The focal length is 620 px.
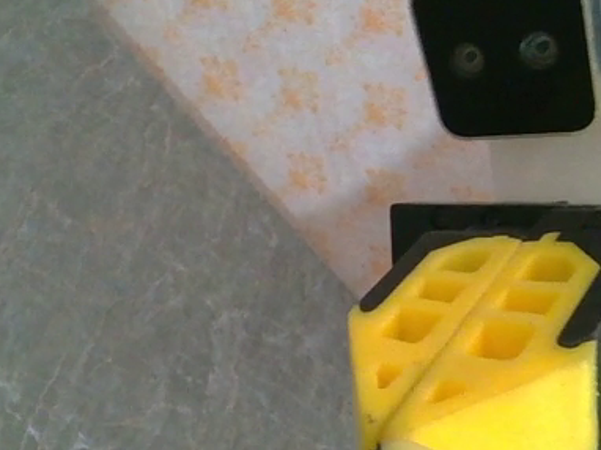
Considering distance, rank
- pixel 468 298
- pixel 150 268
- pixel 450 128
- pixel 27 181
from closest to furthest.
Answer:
pixel 468 298 → pixel 450 128 → pixel 27 181 → pixel 150 268

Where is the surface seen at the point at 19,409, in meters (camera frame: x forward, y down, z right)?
(0.398, 0.117, -0.176)

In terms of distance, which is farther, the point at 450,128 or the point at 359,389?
the point at 450,128

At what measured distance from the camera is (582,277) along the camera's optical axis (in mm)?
114

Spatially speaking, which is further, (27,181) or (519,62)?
(27,181)

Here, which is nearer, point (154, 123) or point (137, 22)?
point (154, 123)

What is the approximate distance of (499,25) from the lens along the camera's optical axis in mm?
138

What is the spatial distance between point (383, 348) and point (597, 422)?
39mm

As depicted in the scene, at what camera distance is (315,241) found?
29.42 inches

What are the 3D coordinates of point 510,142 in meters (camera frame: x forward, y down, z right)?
(0.163, -0.022, 0.057)

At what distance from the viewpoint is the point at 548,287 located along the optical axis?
115 mm

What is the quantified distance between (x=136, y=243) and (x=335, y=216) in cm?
26.3

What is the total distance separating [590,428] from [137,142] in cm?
55.5

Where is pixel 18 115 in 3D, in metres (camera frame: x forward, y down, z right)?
(0.524, -0.089, -0.230)

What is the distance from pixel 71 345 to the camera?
444 mm

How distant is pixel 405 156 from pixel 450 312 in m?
0.555

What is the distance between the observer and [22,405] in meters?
0.399

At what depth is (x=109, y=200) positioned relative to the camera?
1.767ft

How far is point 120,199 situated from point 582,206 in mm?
462

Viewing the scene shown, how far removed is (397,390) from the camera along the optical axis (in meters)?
0.103

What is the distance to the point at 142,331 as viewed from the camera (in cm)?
48.9

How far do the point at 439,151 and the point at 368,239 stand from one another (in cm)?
13.8

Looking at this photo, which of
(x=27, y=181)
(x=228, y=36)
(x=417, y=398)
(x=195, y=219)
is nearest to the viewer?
(x=417, y=398)
